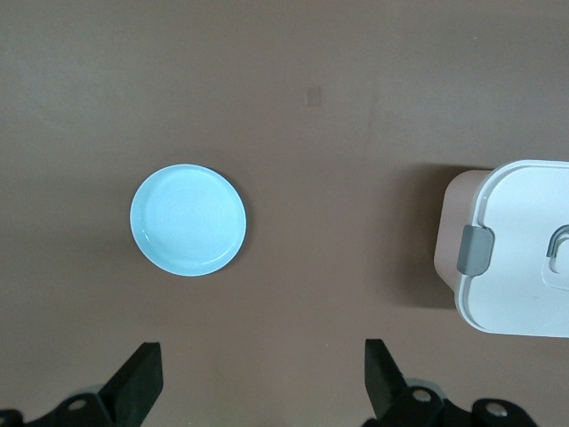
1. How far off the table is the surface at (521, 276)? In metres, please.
approximately 0.152 m
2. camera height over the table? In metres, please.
approximately 0.563 m
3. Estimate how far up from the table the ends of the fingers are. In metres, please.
approximately 0.415 m
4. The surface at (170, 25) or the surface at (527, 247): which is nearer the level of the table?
the surface at (170, 25)
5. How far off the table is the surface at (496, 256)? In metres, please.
approximately 0.152 m
